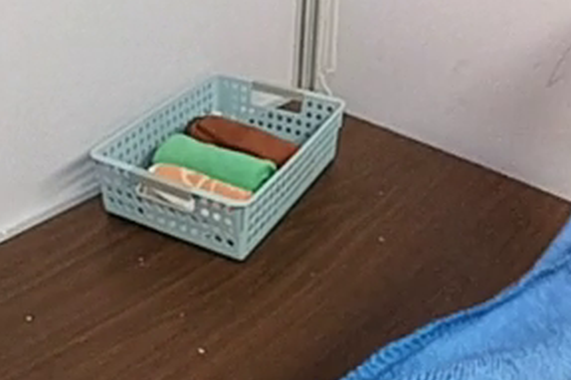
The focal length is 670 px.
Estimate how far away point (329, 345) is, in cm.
61.5
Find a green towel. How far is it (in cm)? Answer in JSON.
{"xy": [235, 168], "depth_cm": 75.7}
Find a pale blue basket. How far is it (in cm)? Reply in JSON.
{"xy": [225, 227], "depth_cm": 70.2}
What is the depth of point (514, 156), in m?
0.937
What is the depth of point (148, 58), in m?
0.861
